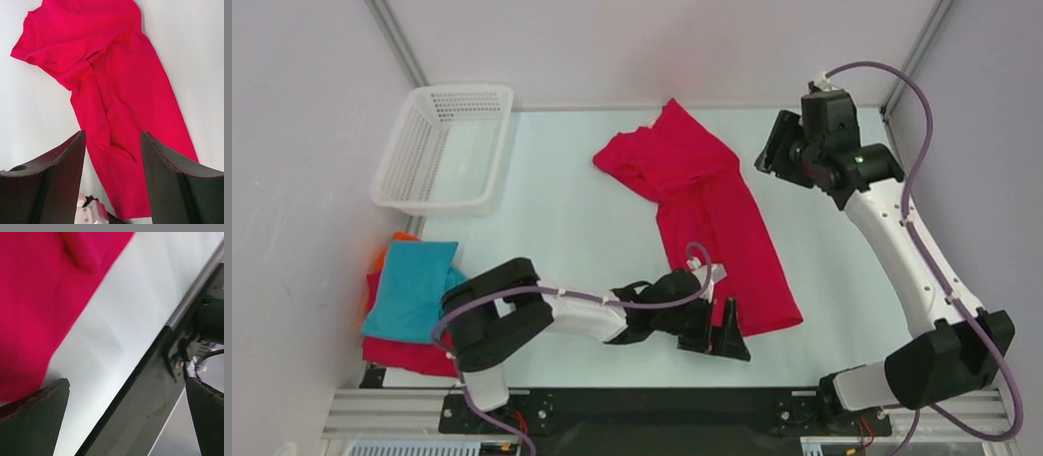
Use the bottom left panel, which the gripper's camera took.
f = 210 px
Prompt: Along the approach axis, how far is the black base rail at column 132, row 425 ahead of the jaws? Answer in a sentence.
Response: In the gripper's forward direction, the gap from the tips to the black base rail at column 132, row 425 measures 10 mm.

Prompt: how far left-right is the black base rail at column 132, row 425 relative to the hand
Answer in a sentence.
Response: Taken left-right from the claw, the black base rail at column 132, row 425 is located 6 mm to the right.

